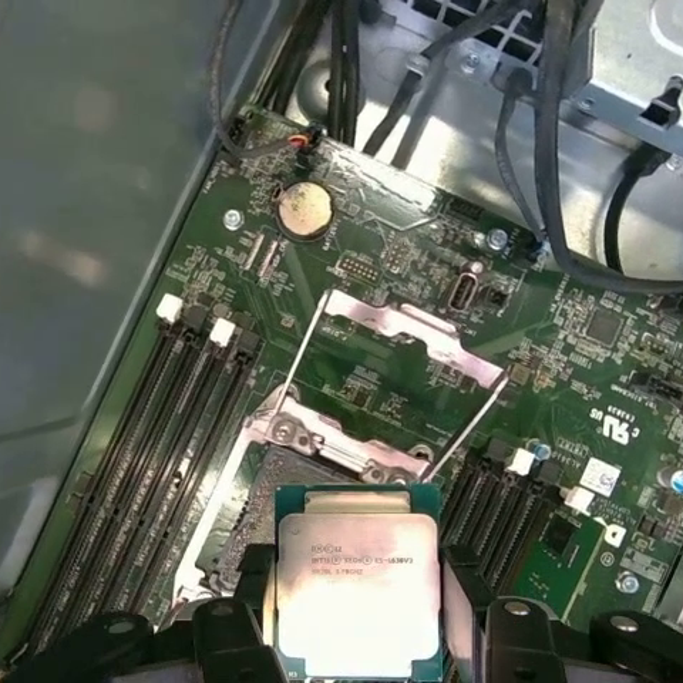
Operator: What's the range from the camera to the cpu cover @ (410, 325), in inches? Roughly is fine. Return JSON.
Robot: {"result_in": 8}
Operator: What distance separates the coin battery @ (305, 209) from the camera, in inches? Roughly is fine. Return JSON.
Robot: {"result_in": 8}
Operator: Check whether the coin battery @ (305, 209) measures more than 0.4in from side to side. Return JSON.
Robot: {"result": true}
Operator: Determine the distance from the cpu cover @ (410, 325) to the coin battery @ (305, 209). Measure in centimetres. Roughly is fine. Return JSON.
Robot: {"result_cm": 6}
